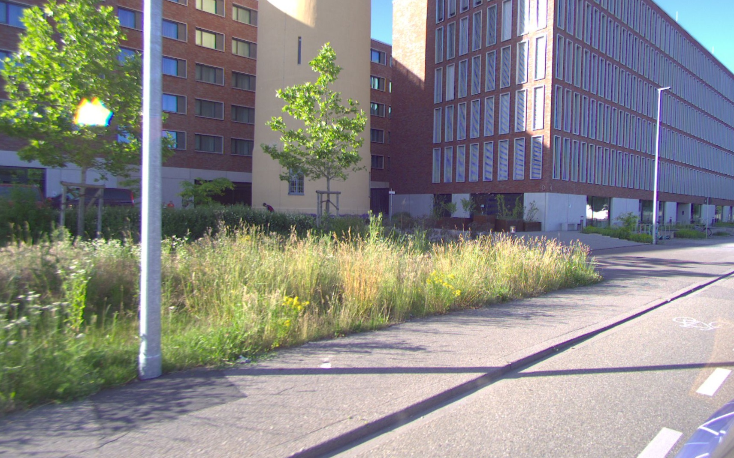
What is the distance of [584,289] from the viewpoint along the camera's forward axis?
8791 millimetres

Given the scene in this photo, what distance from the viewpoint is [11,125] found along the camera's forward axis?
28.6ft

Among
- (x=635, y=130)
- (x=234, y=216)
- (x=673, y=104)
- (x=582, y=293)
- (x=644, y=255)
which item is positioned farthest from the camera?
(x=673, y=104)

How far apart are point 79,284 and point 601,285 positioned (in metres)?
9.67

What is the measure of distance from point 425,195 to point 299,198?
1383 cm

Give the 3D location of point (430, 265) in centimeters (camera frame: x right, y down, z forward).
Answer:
(111, 61, 741)

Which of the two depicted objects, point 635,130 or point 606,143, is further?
point 635,130

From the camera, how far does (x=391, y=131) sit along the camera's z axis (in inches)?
1639

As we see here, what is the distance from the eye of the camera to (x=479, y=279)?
724cm

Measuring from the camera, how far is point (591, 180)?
3252 centimetres

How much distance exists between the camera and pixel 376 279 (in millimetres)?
7018

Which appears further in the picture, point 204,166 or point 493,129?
point 204,166

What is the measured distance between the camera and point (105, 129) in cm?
956

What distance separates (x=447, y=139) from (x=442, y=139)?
0.64 metres

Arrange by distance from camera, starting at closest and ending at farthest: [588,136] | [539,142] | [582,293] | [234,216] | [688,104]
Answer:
[582,293], [234,216], [539,142], [588,136], [688,104]

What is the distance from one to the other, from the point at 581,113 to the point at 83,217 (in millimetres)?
31800

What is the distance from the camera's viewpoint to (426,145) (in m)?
38.0

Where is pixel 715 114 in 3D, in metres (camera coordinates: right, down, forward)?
(43.97, -13.91, 52.82)

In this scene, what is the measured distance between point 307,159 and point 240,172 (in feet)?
93.5

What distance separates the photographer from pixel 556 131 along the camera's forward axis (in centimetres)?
2911

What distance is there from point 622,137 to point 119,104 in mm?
38219

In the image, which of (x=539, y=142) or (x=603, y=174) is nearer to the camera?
(x=539, y=142)

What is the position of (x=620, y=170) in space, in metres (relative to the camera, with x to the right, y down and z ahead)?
(21.44, -4.80, 35.74)
